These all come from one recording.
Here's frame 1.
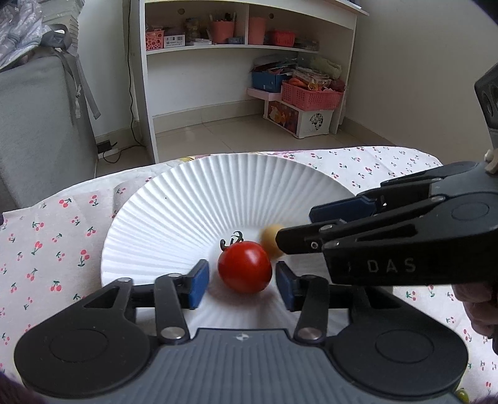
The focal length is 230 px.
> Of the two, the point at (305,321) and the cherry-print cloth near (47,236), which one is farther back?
the cherry-print cloth near (47,236)
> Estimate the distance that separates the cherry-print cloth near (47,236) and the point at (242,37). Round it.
about 107 centimeters
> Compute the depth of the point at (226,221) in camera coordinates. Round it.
about 21 centimeters
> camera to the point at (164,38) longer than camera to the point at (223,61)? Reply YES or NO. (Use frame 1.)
NO
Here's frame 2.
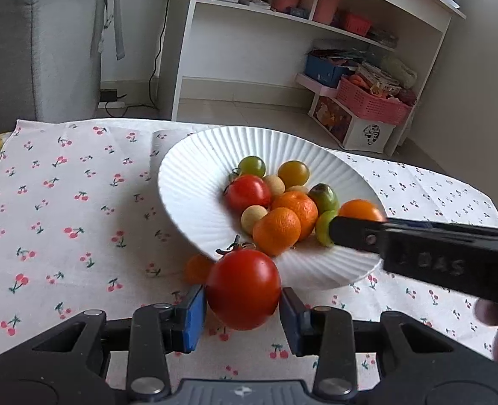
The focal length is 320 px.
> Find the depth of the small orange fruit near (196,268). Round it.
about 22 centimeters
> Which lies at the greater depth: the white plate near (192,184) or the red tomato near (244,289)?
the white plate
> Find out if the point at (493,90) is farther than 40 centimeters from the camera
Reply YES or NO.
YES
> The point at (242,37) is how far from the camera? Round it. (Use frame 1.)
about 84 centimeters
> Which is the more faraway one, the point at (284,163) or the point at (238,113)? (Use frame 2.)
the point at (238,113)
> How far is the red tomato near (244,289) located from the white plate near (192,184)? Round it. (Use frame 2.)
about 16 centimeters
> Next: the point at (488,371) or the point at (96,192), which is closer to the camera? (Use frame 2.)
the point at (488,371)
